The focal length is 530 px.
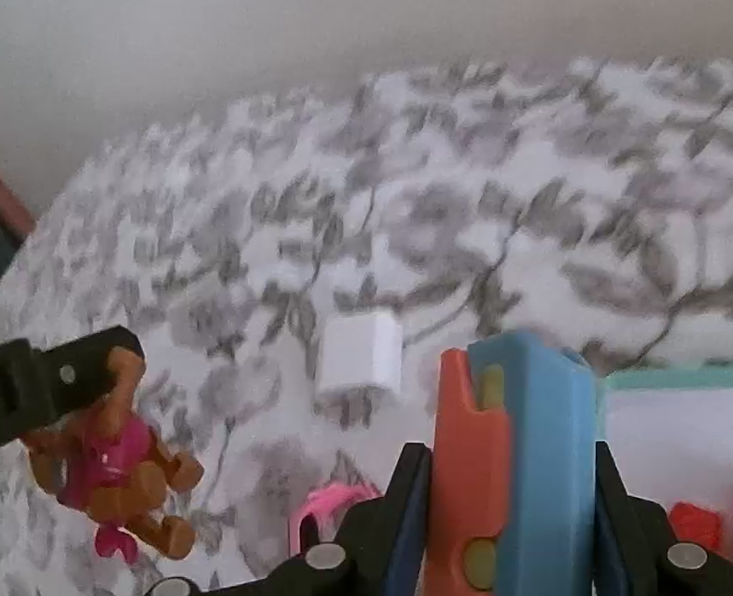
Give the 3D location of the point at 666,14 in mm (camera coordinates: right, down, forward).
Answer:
(231, -243, 338)

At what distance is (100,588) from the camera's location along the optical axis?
27.5cm

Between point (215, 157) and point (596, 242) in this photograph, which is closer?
point (596, 242)

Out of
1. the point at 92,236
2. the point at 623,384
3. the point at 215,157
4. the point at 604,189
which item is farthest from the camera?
the point at 92,236

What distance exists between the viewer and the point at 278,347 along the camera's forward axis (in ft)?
1.05

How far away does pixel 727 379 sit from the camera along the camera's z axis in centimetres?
17.0

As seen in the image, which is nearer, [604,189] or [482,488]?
[482,488]

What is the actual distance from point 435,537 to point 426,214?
25.6 cm

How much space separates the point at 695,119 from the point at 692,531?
0.887ft

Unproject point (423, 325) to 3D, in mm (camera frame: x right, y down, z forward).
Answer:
(31, 15, 280)

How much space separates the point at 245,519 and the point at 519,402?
0.702 feet

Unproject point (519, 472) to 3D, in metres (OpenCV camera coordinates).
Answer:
(0.027, 0.032, 0.088)

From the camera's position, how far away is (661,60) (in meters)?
0.34

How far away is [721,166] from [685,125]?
0.05m

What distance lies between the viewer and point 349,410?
0.886 feet

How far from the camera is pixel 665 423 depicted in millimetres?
189

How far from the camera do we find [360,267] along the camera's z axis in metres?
0.33

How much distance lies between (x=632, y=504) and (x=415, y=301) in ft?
0.70

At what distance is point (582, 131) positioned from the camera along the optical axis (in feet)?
1.05

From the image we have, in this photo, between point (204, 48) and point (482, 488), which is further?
point (204, 48)

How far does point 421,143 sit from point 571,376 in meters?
0.32

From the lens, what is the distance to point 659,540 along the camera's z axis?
7.4 cm

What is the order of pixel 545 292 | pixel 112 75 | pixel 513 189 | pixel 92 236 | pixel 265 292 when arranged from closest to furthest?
pixel 545 292 < pixel 513 189 < pixel 265 292 < pixel 92 236 < pixel 112 75
